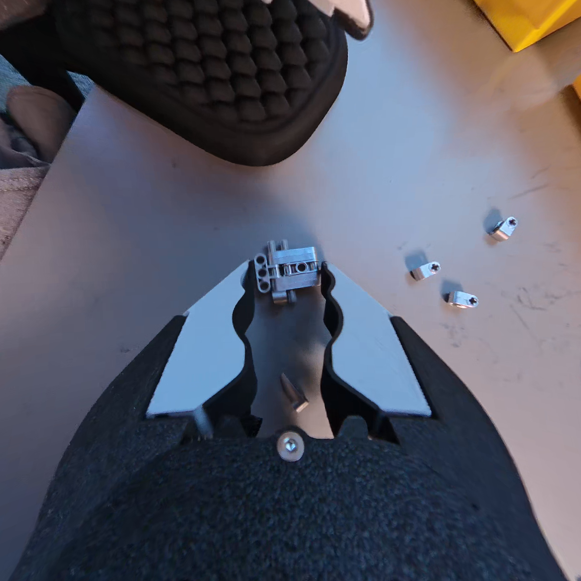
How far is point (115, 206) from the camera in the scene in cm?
15.5

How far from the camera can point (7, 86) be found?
0.218m

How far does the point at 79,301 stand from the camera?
0.482 ft

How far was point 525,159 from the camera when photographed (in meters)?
0.172

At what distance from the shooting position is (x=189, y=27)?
15.0 cm

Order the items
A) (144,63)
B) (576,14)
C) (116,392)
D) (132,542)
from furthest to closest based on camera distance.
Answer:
(576,14) → (144,63) → (116,392) → (132,542)

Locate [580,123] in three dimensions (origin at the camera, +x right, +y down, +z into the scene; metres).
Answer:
(0.210, -0.121, 0.177)

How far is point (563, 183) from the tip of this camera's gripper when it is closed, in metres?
0.201

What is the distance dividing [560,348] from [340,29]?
250mm

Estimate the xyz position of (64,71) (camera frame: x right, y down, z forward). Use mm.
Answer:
(-213, -206, 230)

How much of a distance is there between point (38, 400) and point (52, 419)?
0.53 inches

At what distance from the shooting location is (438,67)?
7.00 inches

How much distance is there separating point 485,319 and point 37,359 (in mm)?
274

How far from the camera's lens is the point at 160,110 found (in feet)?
0.494

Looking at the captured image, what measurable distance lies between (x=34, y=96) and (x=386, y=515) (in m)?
0.342

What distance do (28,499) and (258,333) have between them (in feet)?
0.498

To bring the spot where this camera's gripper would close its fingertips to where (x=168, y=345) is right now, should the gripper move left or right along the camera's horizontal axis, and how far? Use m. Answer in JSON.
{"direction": "left", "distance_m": 0.040}

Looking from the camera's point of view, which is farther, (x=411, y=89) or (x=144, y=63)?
(x=411, y=89)

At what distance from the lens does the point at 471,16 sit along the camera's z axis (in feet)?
0.604

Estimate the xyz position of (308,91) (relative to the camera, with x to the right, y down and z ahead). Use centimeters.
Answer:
(1.1, -12.2, 15.0)

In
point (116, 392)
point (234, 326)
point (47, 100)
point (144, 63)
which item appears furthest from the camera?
point (47, 100)

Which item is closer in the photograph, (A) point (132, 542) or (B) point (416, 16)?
(A) point (132, 542)

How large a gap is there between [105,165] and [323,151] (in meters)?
0.143

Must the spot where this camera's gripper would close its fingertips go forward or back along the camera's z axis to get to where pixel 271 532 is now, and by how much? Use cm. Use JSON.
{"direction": "back", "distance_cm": 11.2}

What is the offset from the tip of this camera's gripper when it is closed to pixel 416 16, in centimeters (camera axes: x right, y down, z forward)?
(9.4, -19.0, 2.9)

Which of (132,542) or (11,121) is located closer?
(132,542)

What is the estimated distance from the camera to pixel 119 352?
14.5 centimetres
